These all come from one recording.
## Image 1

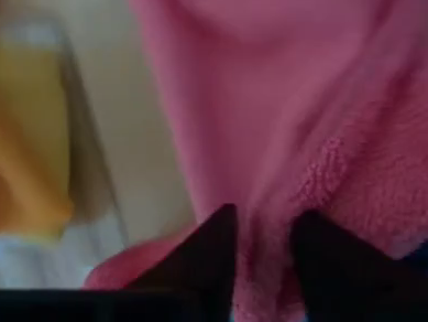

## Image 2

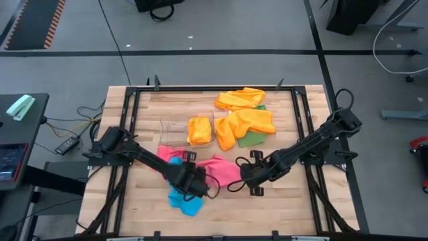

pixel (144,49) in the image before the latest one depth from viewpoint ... 0.167m
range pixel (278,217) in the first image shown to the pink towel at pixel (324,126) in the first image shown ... 0.031m
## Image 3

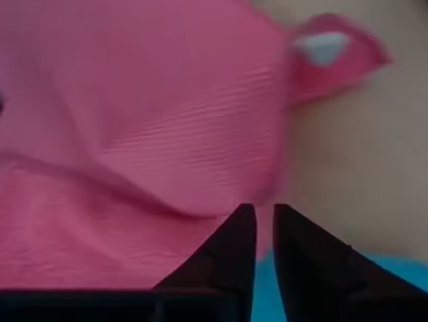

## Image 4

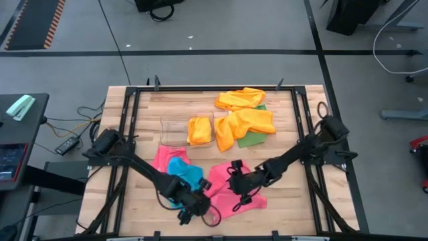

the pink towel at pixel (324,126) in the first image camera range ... 0.106m
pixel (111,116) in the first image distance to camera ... 0.188m
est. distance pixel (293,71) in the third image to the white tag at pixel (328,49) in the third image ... 0.019m
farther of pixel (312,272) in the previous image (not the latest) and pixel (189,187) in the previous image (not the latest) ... pixel (189,187) in the previous image (not the latest)
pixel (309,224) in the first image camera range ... 0.089m
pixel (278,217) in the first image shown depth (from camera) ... 0.102m
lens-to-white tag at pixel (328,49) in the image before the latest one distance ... 0.166m
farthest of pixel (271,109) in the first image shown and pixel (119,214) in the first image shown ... pixel (119,214) in the first image shown
